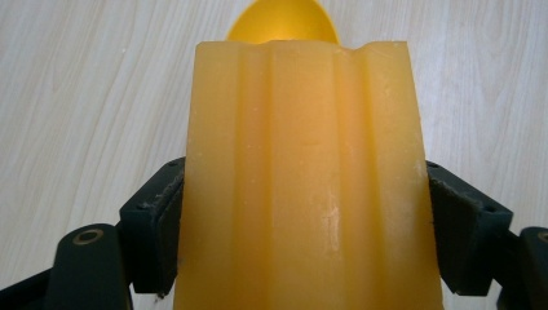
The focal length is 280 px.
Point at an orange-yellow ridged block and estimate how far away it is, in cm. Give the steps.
Position in the image: (306, 229)
Edges: (185, 175), (425, 175)
Span in the image = 425 - 185 = 240 px
True span ≈ 6.6 cm
Depth = focal length · true span / span in the image = 280 · 6.6 / 240 = 7.7 cm
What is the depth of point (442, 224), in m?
0.074
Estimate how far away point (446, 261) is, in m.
0.073
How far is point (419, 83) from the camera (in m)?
0.215
